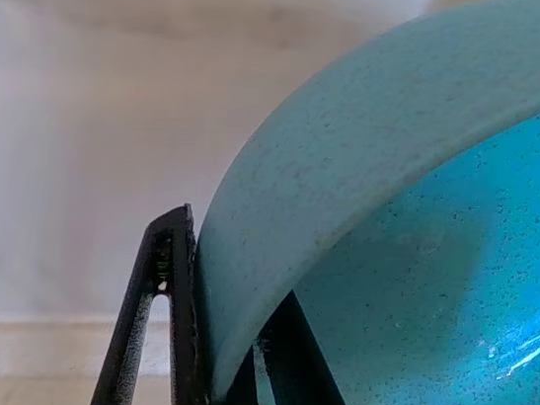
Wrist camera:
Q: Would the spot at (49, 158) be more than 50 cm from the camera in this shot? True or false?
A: false
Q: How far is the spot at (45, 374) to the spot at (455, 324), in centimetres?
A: I'd say 36.5 cm.
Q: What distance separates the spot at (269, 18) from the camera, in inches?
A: About 16.3 in.
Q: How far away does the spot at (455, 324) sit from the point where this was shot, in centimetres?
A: Approximately 17.9 cm.
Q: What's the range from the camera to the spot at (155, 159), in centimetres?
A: Somewhere near 43.2 cm.
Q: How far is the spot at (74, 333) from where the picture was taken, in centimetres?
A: I'd estimate 45.2 cm.
